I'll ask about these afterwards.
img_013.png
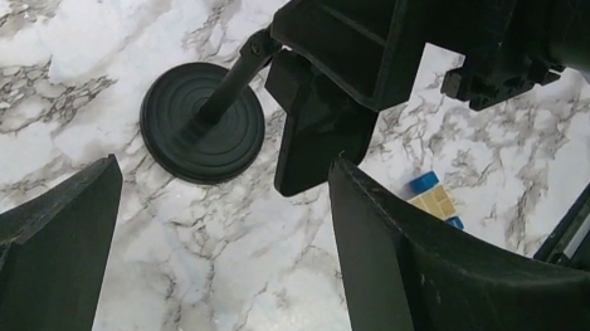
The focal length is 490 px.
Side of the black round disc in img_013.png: left.
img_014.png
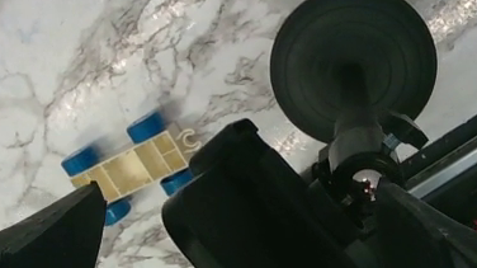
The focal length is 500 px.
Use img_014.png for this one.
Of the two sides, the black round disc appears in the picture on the right.
